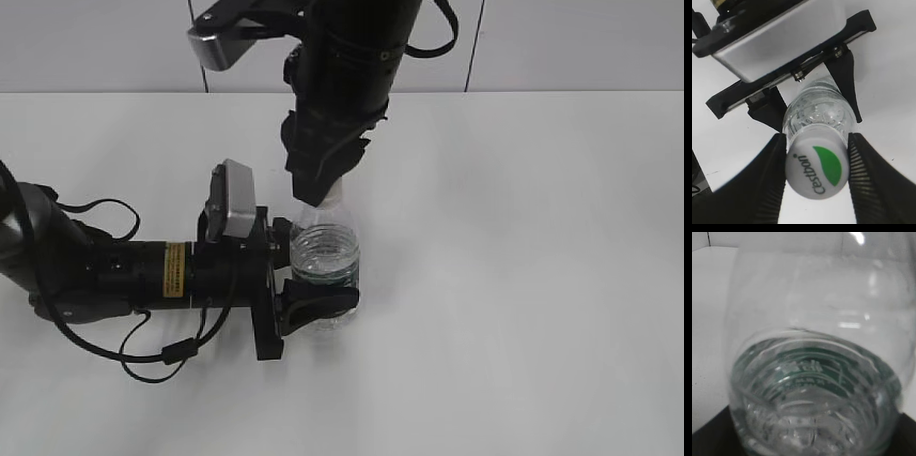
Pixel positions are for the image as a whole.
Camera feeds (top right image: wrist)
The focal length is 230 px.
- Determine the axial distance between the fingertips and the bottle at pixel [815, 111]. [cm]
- ~4.2 centimetres
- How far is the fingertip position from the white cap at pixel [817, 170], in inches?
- ~0.7 inches
